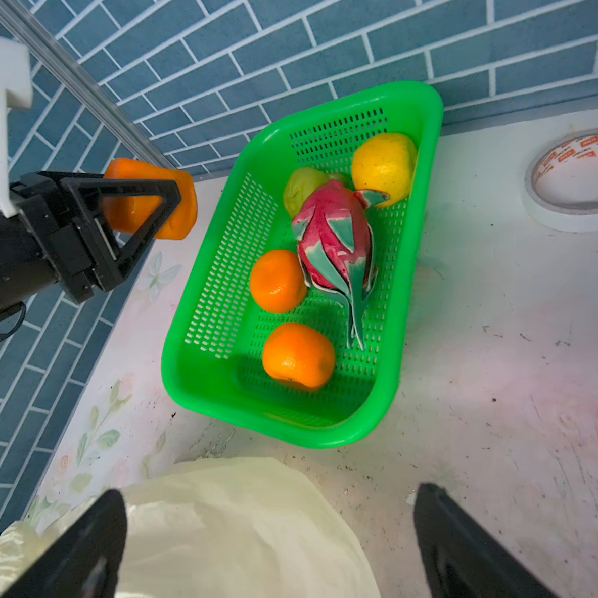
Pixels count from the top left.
| fingertip line-up move for the yellow fruit near (383, 163) | right 13.5 cm and up 5.3 cm |
| remaining stroke from the fingertips to the orange fruit near (299, 350) | 22.7 cm |
| the dragon fruit near (332, 230) separation from fingertips | 30.2 cm |
| the orange fruit near (299, 350) horizontal side vs hand | right |
